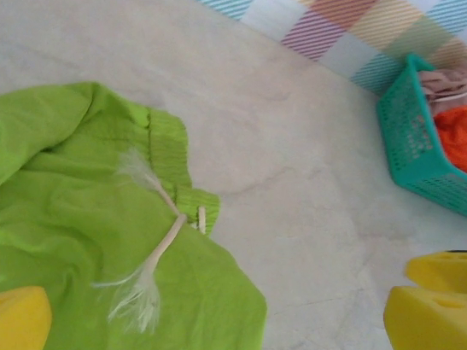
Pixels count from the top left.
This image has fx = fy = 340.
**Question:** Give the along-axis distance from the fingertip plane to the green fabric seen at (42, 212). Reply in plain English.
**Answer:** It's 146 millimeters.

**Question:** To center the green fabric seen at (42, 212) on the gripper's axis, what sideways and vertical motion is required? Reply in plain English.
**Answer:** It's 130 millimeters to the left and 61 millimeters down in the gripper's frame.

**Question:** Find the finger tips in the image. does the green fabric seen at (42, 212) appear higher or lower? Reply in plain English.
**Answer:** The green fabric seen at (42, 212) is higher in the image.

